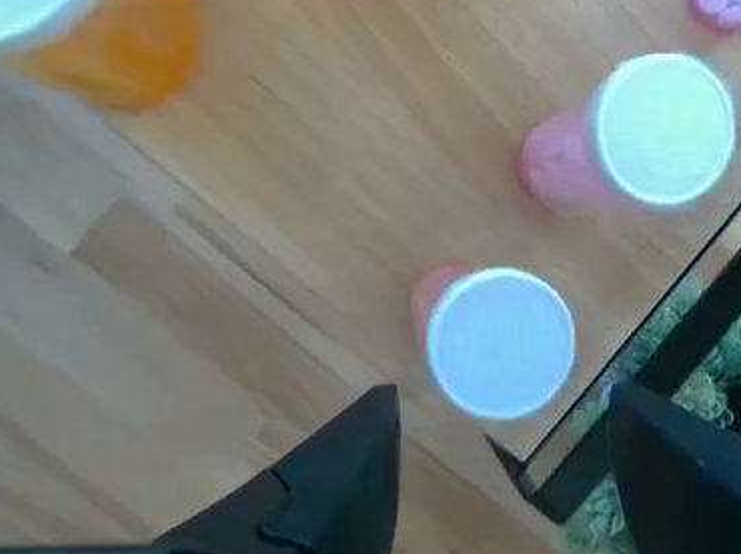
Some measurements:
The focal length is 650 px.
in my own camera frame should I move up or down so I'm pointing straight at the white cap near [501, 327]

Head up to aim at the white cap near [501, 327].

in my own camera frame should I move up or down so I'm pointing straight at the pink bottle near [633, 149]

Head up to aim at the pink bottle near [633, 149].

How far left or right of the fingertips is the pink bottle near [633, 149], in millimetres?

My estimate is 21 millimetres right.

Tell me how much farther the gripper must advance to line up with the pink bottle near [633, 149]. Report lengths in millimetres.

Around 20 millimetres forward.

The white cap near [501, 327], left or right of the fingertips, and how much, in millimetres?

2 millimetres left to line up with the white cap near [501, 327].

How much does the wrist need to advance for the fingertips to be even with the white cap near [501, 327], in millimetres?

That'd be 8 millimetres.

